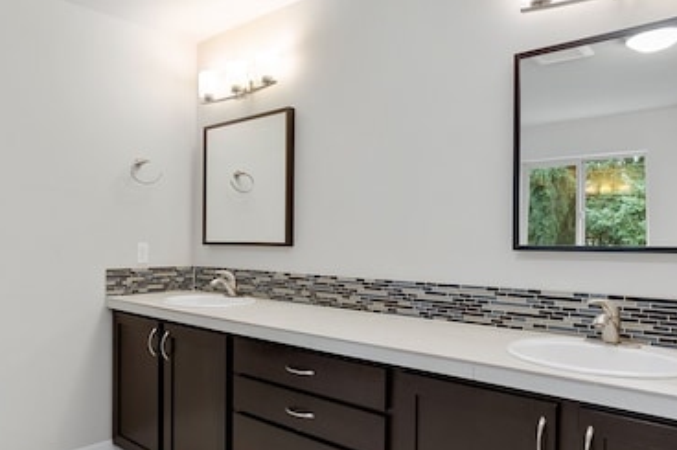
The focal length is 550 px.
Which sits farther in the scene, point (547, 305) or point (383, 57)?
point (383, 57)

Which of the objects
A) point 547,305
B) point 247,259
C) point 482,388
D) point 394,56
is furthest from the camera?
point 247,259

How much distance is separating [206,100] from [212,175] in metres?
0.44

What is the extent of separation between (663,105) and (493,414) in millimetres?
1127

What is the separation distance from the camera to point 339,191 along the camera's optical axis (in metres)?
2.68

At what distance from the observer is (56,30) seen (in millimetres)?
2695

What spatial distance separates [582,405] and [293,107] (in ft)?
6.55

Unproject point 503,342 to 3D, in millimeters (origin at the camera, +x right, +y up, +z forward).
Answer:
(533, -389, 1861)

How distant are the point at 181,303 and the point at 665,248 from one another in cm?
207

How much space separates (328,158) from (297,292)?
706 millimetres

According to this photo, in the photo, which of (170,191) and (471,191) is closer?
(471,191)

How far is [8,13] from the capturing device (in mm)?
2516

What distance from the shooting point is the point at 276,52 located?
9.70 feet

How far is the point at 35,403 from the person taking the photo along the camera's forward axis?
2.59 meters

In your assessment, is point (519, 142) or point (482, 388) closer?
point (482, 388)

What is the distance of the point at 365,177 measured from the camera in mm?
2581

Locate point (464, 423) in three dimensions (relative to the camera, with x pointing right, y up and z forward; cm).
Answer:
(35, -57, 159)

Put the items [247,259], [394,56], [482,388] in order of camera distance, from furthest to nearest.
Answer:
[247,259]
[394,56]
[482,388]

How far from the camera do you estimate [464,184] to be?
2271 mm

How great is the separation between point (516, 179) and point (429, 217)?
0.39 metres

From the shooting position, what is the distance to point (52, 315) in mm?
2660

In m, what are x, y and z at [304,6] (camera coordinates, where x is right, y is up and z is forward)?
(-0.18, 1.12, 2.86)

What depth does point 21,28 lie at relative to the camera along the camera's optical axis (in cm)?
256
